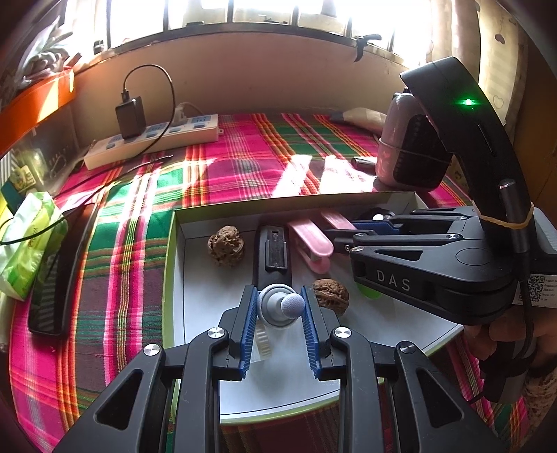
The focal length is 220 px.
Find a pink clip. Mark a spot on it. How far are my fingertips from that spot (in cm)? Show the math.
Where the fingertips would meet: at (277, 292), depth ≈ 13.1 cm
Pink clip: at (310, 238), depth ≈ 15.9 cm
Forward = object depth − fingertip depth = 15.9 − 13.1 = 2.8 cm
Right of the fingertips ≈ 2.4 cm
Down from the fingertips ≈ -3.4 cm
Total distance = √(forward² + right² + down²) = √(2.8² + 2.4² + (-3.4)²) = 5.0 cm
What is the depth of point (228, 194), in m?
0.220
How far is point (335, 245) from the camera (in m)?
0.156
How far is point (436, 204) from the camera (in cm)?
25.6
